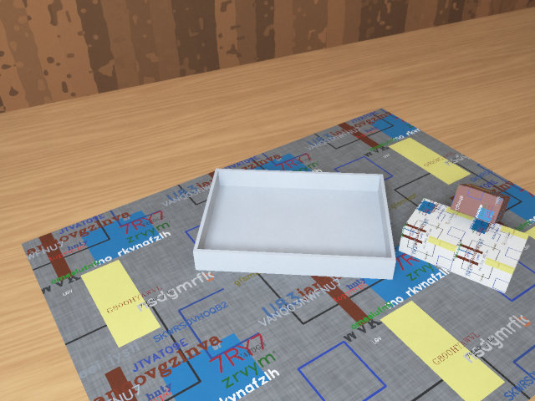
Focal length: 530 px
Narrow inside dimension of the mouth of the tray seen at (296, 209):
12.9 centimeters
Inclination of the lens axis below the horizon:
38 deg
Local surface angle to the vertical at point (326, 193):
88 deg
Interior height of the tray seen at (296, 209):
2.1 centimeters
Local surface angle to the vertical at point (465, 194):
32 deg
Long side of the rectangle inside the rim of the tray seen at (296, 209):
18.1 centimeters
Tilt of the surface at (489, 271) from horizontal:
90 deg
